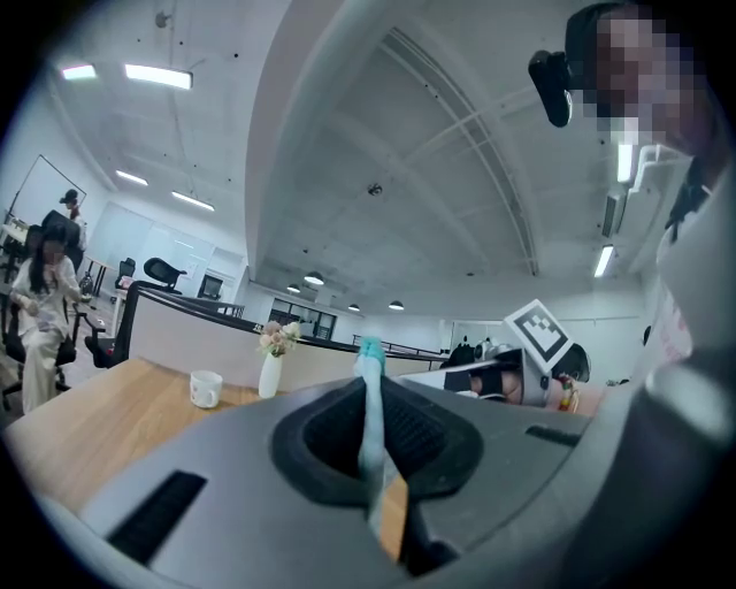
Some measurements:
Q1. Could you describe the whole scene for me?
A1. This is a fisheye view of a bright open office with a white ceiling and strip lights. A gripper device fills the foreground, with a wooden desk holding a white mug and a vase of flowers behind it. People and office chairs are visible on the left, and part of another person, with the face blurred, is close by on the right.

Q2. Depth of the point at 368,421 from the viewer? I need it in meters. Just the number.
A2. 0.09

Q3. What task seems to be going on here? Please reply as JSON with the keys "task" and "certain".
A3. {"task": "someone appears to be using or preparing a gripper device at a desk, possibly to record a handling demonstration", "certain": false}

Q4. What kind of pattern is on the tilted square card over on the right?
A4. A black-and-white blocky marker pattern

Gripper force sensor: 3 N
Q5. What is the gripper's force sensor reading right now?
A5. 3 N

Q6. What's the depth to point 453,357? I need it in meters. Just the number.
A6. 1.24

